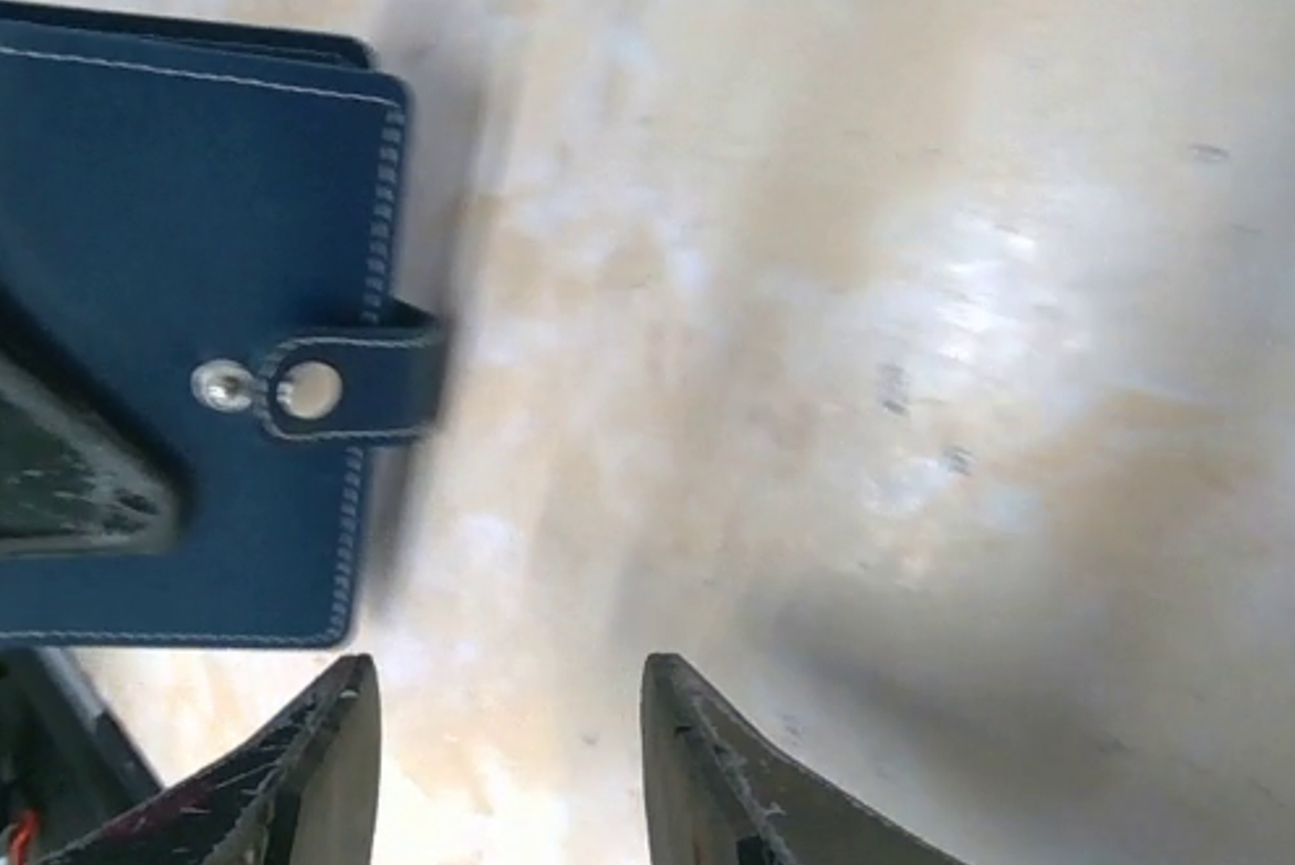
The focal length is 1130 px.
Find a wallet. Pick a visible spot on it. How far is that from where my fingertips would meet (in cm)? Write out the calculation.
Where the fingertips would meet: pixel (510, 679), depth ≈ 14.9 cm
Wallet: pixel (144, 163), depth ≈ 16.8 cm
Forward = object depth - fingertip depth = 16.8 - 14.9 = 1.9 cm
Right of the fingertips ≈ -5.5 cm
Down from the fingertips ≈ -7.4 cm
Total distance = √(forward² + right² + down²) = √(1.9² + (-5.5)² + (-7.4)²) = 9.4 cm
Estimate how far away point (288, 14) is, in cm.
23.5
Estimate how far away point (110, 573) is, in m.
0.20
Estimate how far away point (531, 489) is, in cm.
18.7
